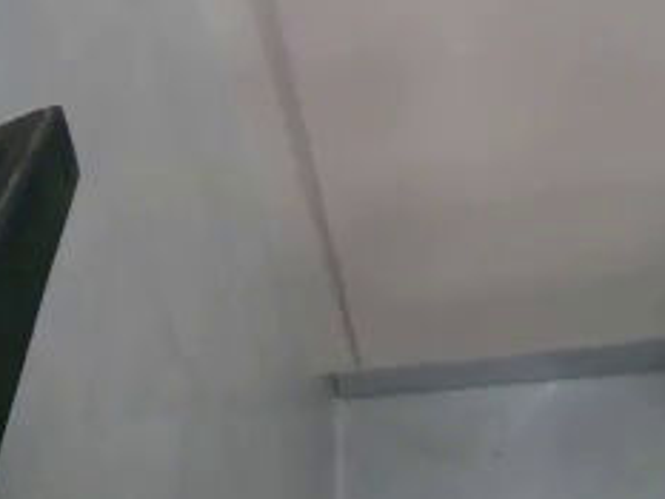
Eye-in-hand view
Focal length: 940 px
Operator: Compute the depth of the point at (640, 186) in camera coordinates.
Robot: ~63.0 centimeters.
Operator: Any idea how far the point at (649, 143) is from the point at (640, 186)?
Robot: ~4.0 centimeters.
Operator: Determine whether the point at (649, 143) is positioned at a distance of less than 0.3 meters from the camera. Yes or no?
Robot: No.
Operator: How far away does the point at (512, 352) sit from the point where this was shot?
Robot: ~77.3 centimeters.
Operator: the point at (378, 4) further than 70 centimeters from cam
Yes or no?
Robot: No.
